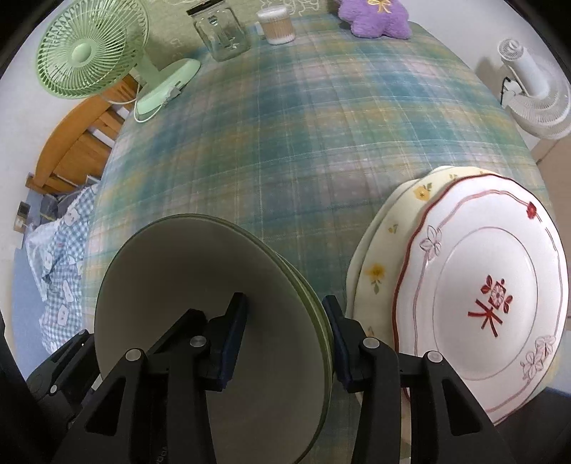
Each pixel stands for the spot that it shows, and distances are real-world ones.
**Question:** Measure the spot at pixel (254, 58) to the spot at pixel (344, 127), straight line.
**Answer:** It's about 25.0 centimeters.

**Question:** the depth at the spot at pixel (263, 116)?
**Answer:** I'd estimate 22.9 centimeters.

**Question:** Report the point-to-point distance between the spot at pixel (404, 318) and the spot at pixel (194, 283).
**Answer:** Best guess: 12.0 centimeters.

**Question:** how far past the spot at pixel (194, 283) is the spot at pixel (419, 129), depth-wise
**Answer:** Close to 6.1 centimeters.

